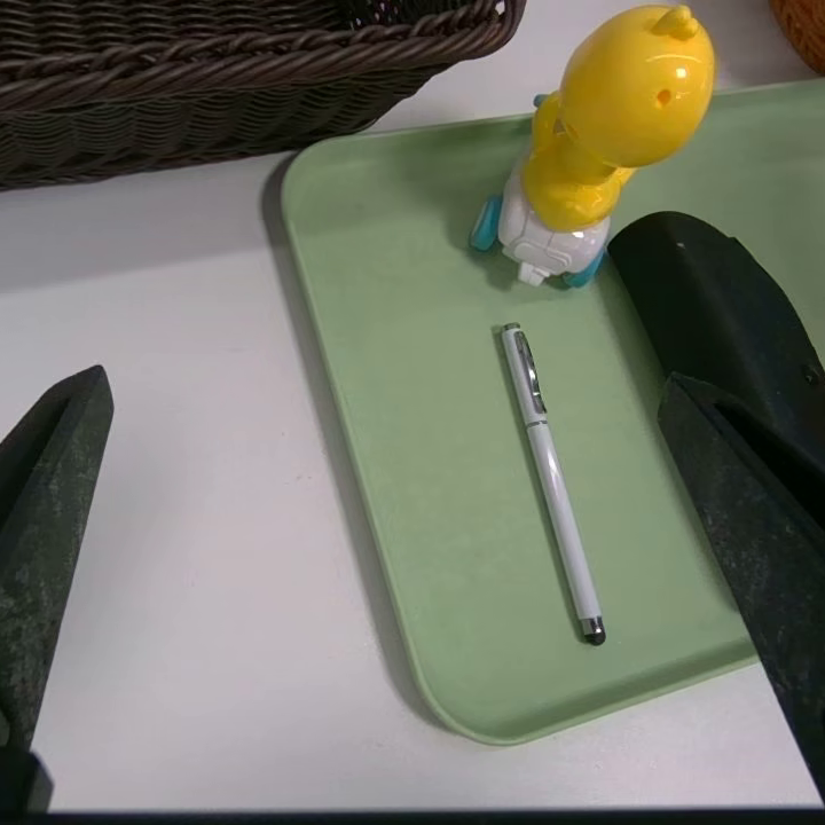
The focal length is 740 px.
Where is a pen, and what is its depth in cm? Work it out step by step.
Location: (551, 481)
Edges: (509, 323), (597, 644)
Size in pixels = √((597 - 509)² + (644 - 323)²) = 333 px
Actual size ≈ 13.9 cm
Distance = focal length · actual size / size in pixels = 740 · 13.9 / 333 = 30.9 cm
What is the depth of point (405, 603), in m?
0.29
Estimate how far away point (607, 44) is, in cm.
25.1
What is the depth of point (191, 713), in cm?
26.7
